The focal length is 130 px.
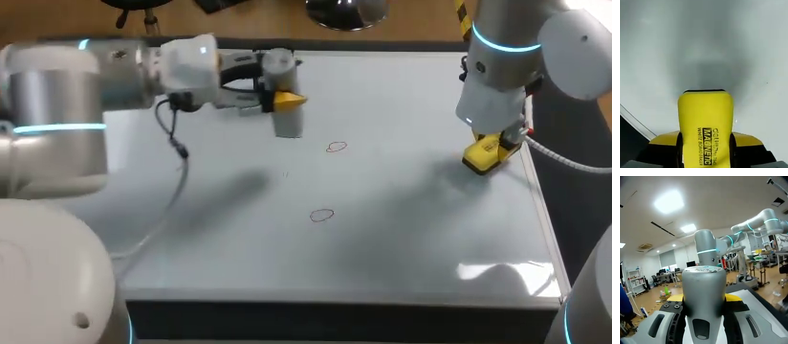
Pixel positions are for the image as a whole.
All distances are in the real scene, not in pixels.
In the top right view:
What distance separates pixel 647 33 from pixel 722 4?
0.367 ft

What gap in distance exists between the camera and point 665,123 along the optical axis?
0.546ft

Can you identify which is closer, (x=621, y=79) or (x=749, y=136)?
(x=749, y=136)

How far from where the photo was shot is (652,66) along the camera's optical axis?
15.8cm

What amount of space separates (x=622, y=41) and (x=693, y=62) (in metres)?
0.118

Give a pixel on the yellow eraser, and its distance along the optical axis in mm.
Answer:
(705, 130), 97 mm

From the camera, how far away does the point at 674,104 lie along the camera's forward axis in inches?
6.40

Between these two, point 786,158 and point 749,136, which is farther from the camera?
point 786,158

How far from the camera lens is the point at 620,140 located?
0.572 ft

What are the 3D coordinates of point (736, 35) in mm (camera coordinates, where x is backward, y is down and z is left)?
(-150, -63, -41)

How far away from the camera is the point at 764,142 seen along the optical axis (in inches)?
6.52

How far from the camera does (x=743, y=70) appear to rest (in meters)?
0.155

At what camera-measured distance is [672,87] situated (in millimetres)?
160

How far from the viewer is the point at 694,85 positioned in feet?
0.521

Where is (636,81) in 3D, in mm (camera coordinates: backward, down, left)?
(-161, -3, 96)

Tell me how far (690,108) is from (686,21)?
0.374ft

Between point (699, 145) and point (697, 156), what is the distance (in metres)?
0.012

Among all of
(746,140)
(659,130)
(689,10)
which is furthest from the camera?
(659,130)
